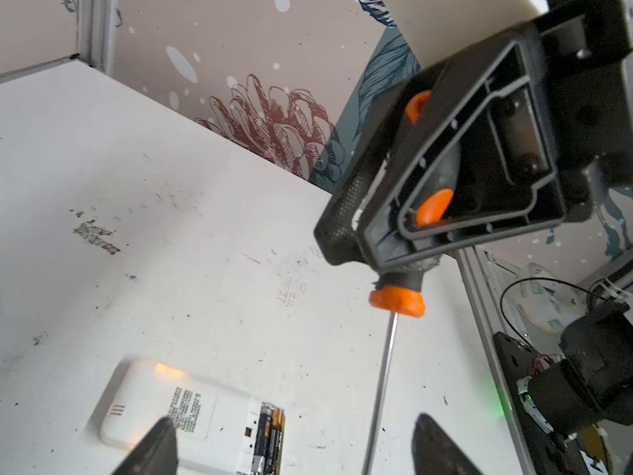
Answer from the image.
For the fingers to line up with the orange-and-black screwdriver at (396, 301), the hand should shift 1.4 inches right.
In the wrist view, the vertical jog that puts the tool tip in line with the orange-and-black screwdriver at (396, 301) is 0.7 inches up.
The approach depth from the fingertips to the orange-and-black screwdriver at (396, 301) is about 1.2 inches.
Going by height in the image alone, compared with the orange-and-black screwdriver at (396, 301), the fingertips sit lower.
